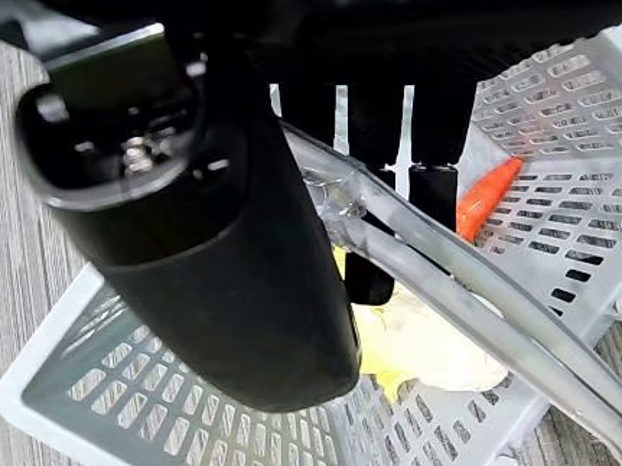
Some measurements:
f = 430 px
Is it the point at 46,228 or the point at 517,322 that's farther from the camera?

the point at 46,228

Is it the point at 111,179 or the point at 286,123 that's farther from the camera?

the point at 286,123

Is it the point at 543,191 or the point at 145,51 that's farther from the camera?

the point at 543,191

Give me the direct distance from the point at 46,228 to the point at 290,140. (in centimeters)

94.9 cm

